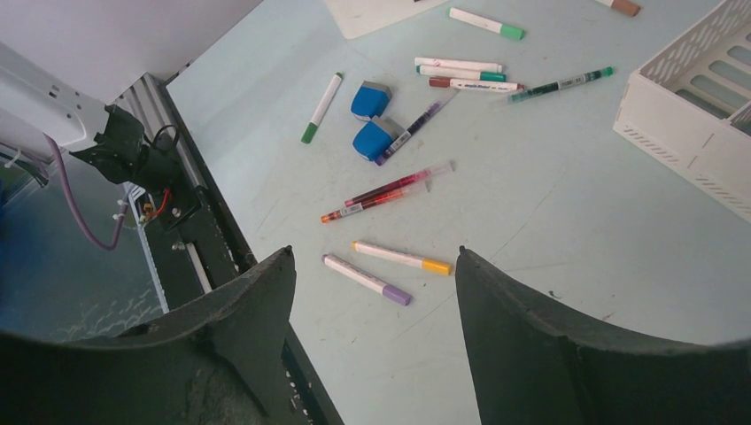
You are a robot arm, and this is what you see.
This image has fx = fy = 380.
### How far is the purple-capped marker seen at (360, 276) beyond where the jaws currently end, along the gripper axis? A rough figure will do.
14 cm.

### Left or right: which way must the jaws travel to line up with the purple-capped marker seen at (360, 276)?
Left.

